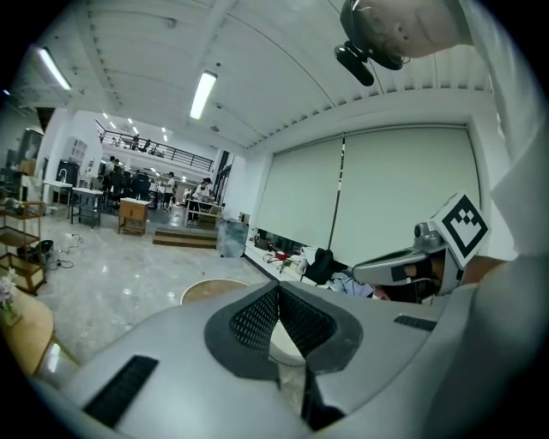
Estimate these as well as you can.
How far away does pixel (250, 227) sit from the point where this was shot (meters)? 2.872 meters.
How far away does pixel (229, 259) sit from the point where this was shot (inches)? 99.7 inches.
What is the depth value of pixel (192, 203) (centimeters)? 338.0 centimeters.
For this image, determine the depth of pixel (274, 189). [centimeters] 270.4 centimeters.
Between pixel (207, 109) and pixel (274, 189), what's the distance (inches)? 86.5 inches.
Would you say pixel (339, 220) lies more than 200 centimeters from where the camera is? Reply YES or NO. NO.
